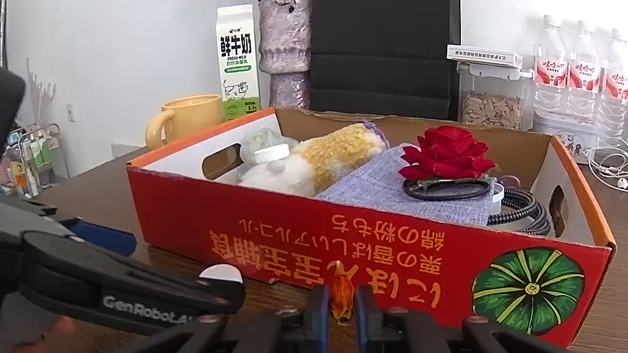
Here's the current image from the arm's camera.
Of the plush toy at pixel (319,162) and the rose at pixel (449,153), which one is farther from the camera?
plush toy
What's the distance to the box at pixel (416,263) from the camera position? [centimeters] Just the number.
18.5
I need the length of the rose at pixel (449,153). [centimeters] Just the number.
5.5
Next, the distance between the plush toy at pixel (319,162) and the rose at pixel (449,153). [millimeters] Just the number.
122
